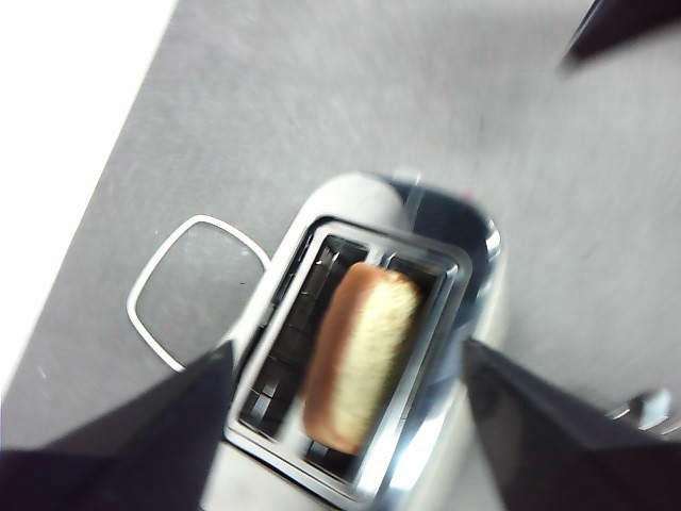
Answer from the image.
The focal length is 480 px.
Relative to the end effector, the toaster falls on the right.
Measured along the approach axis, the fingertips are short of the toaster by 20 centimeters.
